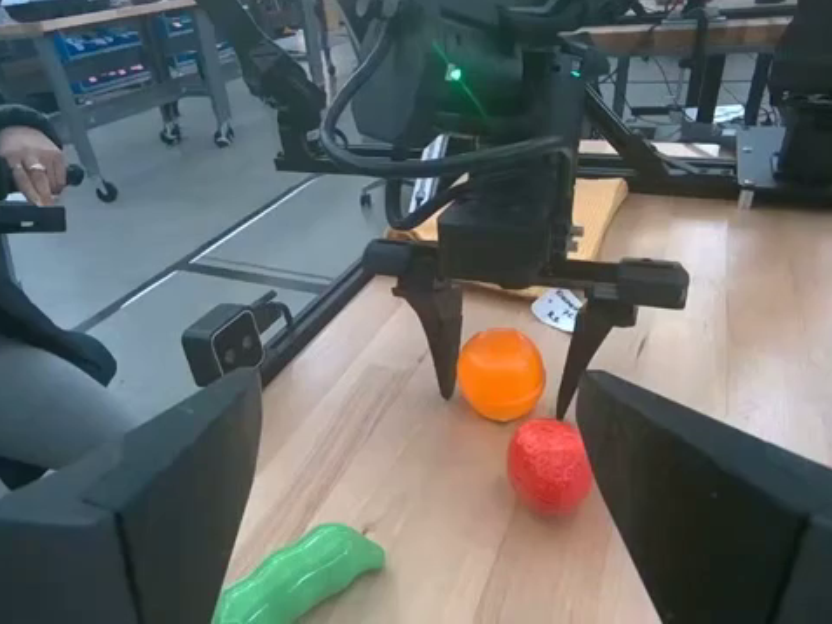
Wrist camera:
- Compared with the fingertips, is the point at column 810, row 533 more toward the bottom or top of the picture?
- bottom
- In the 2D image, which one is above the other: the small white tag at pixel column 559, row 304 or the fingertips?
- the small white tag at pixel column 559, row 304
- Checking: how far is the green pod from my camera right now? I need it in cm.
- roughly 24.3 cm
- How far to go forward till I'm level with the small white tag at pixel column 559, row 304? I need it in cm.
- roughly 31.0 cm
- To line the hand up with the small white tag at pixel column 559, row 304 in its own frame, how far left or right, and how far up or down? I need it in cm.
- 13.1 cm right and 9.7 cm down
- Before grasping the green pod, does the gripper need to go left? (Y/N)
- Y
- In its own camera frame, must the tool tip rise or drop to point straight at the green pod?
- down
